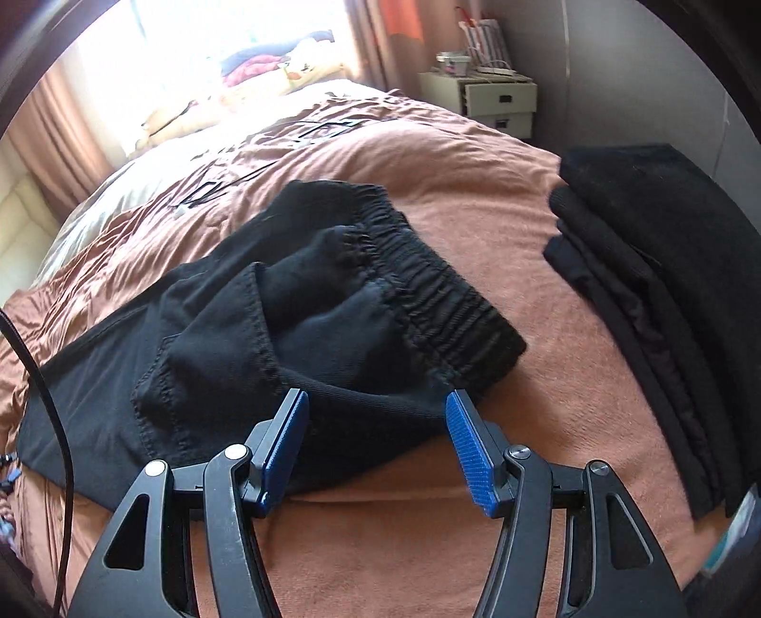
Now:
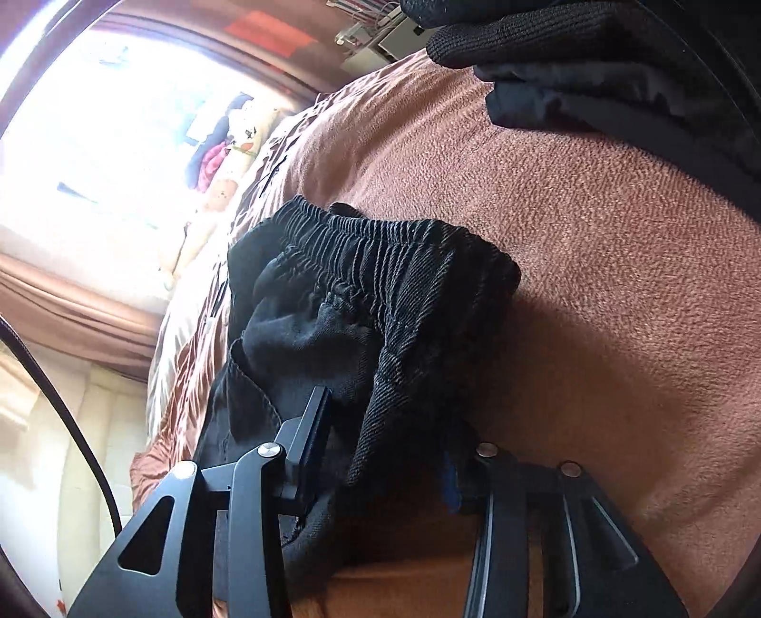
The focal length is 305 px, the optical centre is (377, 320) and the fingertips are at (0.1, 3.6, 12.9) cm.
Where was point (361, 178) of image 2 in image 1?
[422, 204]
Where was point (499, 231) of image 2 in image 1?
[515, 318]
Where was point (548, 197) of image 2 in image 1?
[550, 318]
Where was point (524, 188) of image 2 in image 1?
[539, 304]
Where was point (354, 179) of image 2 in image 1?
[414, 200]
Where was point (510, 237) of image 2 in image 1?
[520, 324]
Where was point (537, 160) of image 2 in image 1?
[553, 294]
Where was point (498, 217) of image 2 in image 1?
[518, 309]
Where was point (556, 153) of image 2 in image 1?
[565, 298]
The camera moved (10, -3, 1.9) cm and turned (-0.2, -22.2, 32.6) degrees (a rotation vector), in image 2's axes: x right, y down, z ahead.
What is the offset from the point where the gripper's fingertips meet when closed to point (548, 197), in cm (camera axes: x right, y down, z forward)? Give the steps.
Match in image 1: (550, 318)
Lens distortion: too large to triangulate
Estimated depth ≈ 11.5 cm
Right of the camera ≈ 7.9 cm
Down from the camera ≈ -5.7 cm
Offset = (right, down, depth) - fingertips = (7.9, -5.7, 11.5) - (0.1, 3.6, 12.9) = (7.8, -9.3, -1.4) cm
Between the fingers? no
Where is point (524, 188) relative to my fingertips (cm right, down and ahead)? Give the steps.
Match in image 1: (539, 304)
Lens distortion: too large to triangulate
Estimated depth ≈ 12.7 cm
Right of the camera ≈ 7.3 cm
Down from the camera ≈ -6.5 cm
Offset = (right, down, depth) - fingertips = (7.3, -6.5, 12.7) - (0.1, 3.6, 12.9) = (7.2, -10.1, -0.2) cm
Between the fingers? no
